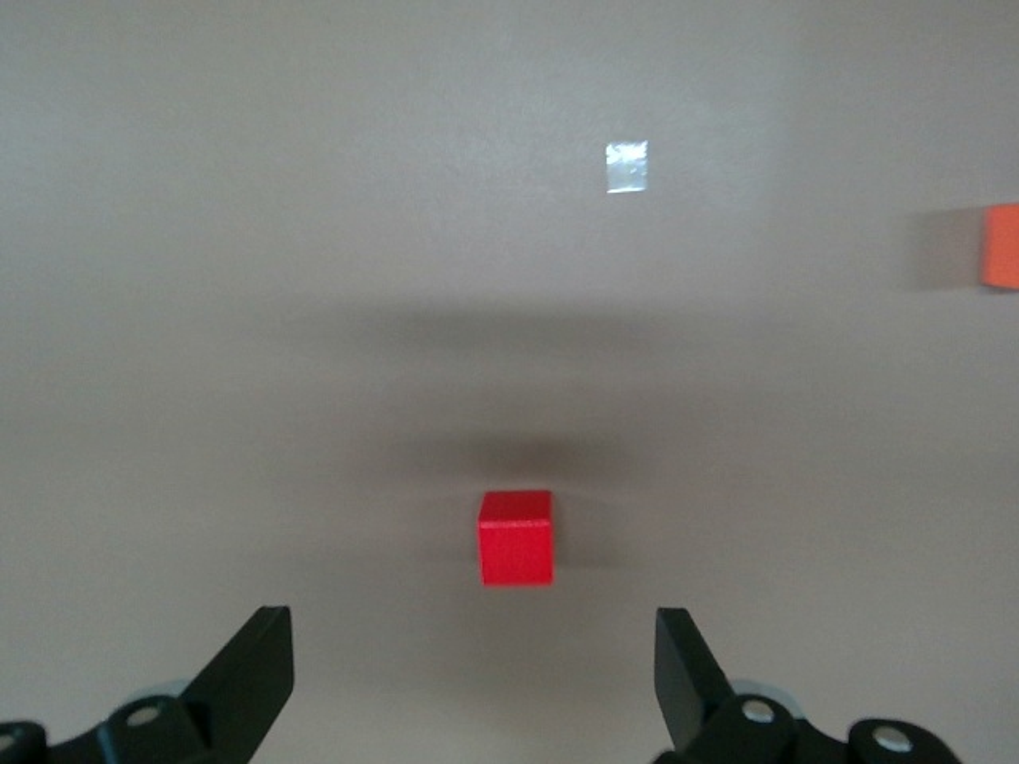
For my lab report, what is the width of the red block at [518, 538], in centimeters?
5.0
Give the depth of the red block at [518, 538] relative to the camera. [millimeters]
404
